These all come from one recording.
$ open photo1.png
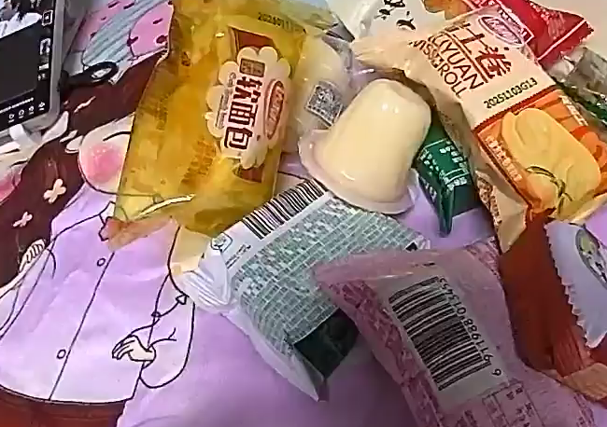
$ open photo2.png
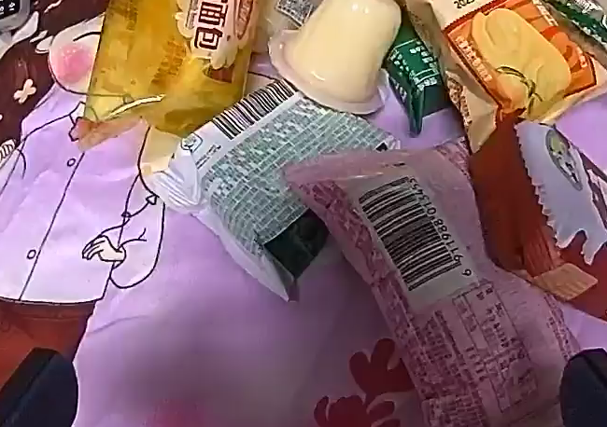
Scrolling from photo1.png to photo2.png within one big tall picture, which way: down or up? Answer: down
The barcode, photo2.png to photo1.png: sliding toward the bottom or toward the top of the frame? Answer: toward the bottom
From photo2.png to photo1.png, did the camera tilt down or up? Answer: up
